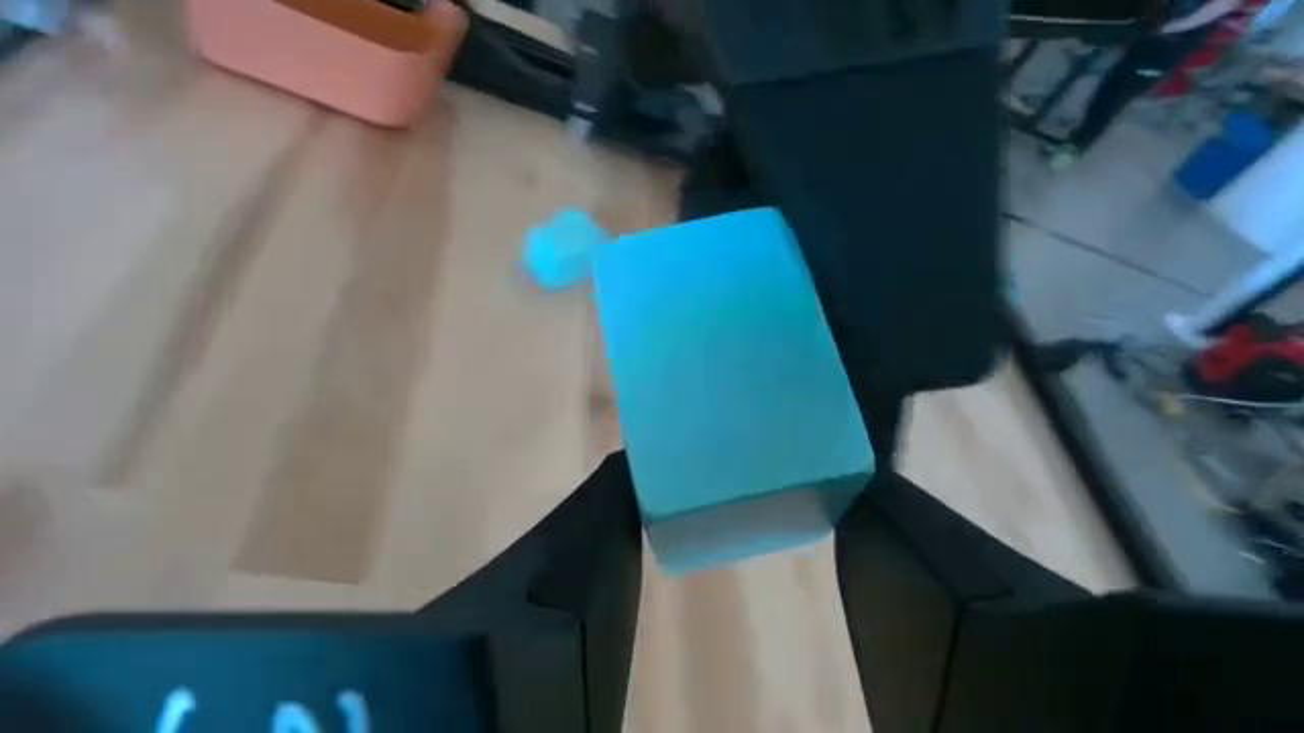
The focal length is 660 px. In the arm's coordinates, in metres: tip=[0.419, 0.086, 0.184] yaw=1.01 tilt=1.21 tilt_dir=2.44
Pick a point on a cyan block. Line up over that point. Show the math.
Cyan block: at (748, 450)
Spot straight below the gripper: (723, 482)
Error right in the picture ≈ -0.008 m (measured in the arm's xy plane; from this camera angle, the point appears right of the landing spot)
Error up in the picture ≈ -0.015 m (measured in the arm's xy plane; from this camera angle, the point appears above the landing spot)
Picture right, in the arm's axes = (cos(yaw), sin(yaw)) = (cos(1.01), sin(1.01)) = (0.532, 0.847)
Picture up, in the arm's axes = (-sin(yaw), cos(yaw)) = (-0.847, 0.532)
Move = error right × picture right + error up × picture up = -0.008 × (0.532, 0.847) + (-0.015) × (-0.847, 0.532) = (0.008, -0.015) m
New position = tip + move = (0.419, 0.086) + (0.008, -0.015) = (0.427, 0.071) m
Length of the move = √(0.008² + (-0.015)²) = 0.017 m
Already lined up (within 0.02 m)? 0.017 < 0.02, so yes
